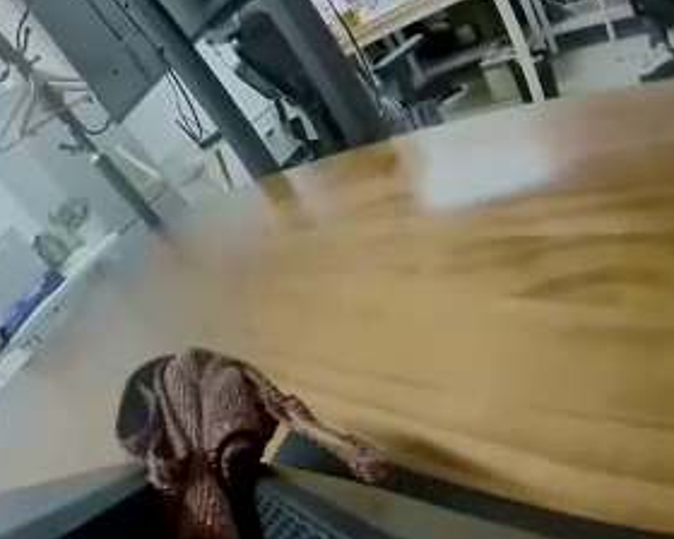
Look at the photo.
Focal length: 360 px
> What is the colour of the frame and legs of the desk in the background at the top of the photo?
White
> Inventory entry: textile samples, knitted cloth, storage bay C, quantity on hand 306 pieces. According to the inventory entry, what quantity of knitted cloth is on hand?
The quantity of knitted cloth on hand is 306 pieces.
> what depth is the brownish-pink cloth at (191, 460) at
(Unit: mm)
85 mm.
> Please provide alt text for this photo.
A gripper holds a crumpled knitted cloth above a glossy tabletop in an office-like room.
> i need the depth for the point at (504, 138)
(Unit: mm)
It's 314 mm away.
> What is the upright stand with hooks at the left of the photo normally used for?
Hanging coats and other garments
